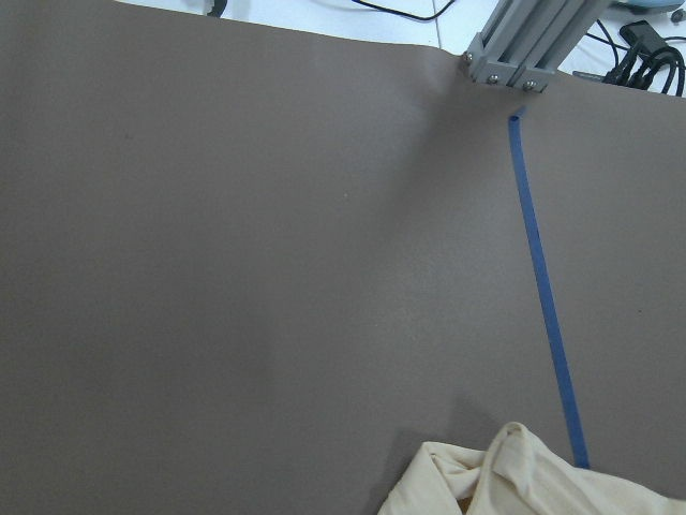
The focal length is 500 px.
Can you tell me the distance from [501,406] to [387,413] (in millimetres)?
71

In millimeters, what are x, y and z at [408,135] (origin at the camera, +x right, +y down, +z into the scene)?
(48, -92, 367)

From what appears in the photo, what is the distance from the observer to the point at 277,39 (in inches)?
14.80

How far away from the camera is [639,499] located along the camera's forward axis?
0.951 feet

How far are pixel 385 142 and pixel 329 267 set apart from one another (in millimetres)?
110

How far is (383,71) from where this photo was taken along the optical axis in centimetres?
38.8

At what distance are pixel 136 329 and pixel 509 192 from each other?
26.8 centimetres

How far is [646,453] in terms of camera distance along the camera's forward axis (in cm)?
30.4

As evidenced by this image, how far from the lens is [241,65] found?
358 mm

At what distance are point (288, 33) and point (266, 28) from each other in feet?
0.057

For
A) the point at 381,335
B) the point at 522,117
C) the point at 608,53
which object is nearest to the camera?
the point at 381,335

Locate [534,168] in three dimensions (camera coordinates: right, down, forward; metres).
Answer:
(0.146, -0.070, 0.382)

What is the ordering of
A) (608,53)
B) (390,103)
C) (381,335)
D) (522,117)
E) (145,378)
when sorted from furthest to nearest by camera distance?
(608,53) → (522,117) → (390,103) → (381,335) → (145,378)

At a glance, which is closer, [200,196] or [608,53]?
[200,196]

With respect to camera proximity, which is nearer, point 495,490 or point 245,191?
point 495,490

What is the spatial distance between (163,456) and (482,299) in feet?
0.683

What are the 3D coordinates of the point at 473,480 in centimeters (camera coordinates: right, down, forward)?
(7.0, 11.9, 27.0)

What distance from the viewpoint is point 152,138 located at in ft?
1.041

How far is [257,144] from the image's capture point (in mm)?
334

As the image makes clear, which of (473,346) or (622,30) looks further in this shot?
(622,30)

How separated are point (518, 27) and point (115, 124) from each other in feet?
0.925

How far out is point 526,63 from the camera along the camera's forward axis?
381mm

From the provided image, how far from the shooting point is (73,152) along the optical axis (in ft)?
0.987
